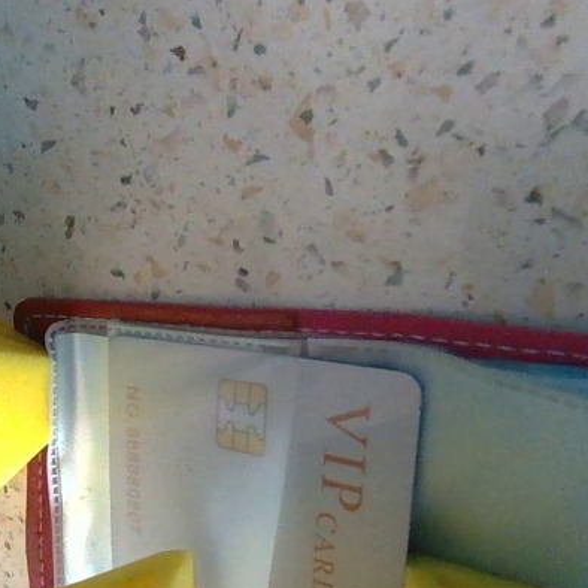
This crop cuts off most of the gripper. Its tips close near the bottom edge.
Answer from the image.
Please find the distance between the white credit card at column 263, row 461 and the gripper's fingertips. Use meters. Answer in a sentence.

Right now, the white credit card at column 263, row 461 is 0.019 m from the gripper tips.

